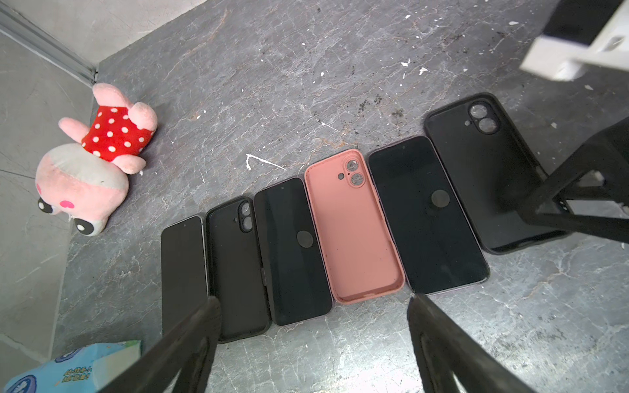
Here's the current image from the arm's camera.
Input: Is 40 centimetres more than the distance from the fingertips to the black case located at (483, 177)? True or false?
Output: True
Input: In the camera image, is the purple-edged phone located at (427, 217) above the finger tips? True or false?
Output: True
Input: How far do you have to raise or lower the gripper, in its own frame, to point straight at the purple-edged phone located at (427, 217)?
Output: Down 4.2 centimetres
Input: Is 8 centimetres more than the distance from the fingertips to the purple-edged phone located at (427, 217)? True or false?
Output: False
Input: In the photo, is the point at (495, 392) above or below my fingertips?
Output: Below
